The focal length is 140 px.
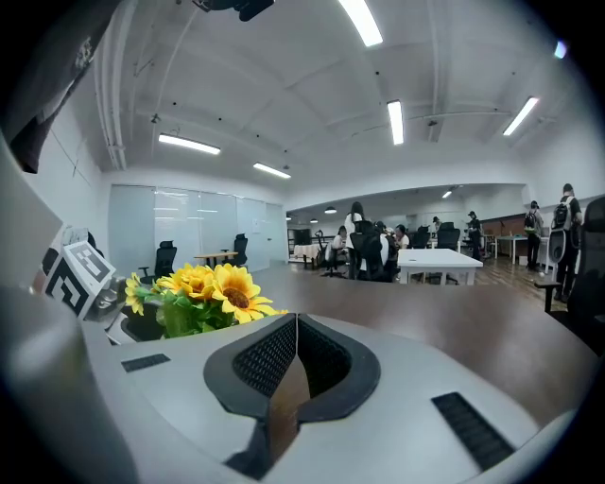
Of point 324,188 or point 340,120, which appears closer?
point 340,120

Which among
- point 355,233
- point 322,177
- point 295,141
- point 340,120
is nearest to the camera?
point 355,233

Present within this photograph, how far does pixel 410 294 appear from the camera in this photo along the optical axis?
1.420ft

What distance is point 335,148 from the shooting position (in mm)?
4111

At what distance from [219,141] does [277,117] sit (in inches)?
63.68

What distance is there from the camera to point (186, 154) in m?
2.830

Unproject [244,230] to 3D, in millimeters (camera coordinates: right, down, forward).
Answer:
(-1843, -378, 4373)

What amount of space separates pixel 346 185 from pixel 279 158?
2.380 metres

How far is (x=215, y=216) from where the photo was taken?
362.5 centimetres

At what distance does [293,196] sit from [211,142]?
349.2 centimetres

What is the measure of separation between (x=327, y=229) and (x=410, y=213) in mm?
3725

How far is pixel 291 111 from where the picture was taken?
2534 millimetres

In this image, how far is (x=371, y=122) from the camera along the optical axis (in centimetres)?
277.0

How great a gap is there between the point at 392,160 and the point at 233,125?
4.416 m

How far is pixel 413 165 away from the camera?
3162 millimetres

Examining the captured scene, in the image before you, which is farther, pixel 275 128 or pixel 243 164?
pixel 243 164

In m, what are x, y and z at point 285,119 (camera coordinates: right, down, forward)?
(-0.384, -2.938, 2.795)

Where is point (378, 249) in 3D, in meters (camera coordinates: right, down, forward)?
(1.013, 0.094, 1.755)

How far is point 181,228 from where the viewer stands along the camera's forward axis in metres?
2.901

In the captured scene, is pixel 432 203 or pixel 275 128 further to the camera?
pixel 432 203

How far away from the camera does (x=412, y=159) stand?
312.5cm

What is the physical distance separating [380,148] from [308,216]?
427.6cm

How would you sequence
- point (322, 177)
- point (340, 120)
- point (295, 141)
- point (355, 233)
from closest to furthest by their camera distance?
point (355, 233)
point (340, 120)
point (295, 141)
point (322, 177)
